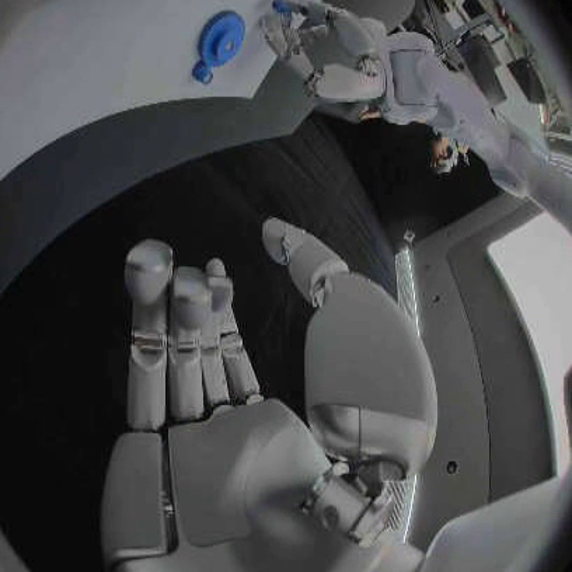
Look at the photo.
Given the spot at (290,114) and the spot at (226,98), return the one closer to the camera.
the spot at (226,98)
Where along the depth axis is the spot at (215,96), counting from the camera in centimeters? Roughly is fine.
22 centimetres
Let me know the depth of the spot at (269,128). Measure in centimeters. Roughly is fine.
52 centimetres
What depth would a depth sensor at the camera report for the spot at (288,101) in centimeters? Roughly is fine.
44 centimetres
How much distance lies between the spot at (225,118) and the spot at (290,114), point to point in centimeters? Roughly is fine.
34 centimetres
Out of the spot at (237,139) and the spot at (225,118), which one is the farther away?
the spot at (237,139)
